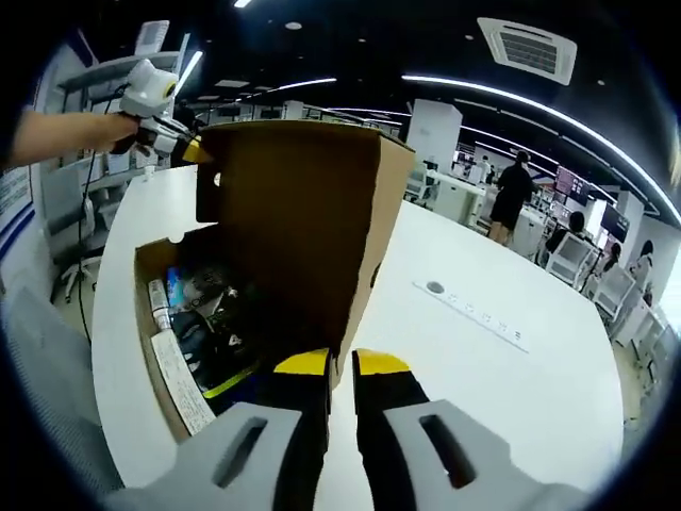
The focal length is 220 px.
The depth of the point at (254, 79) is 14.5 feet.
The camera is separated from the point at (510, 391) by 0.7 feet.
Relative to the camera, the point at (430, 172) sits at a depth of 9.9 feet.
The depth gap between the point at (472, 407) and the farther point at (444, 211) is 8.8 feet.
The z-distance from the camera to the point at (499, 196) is 6.9 feet.
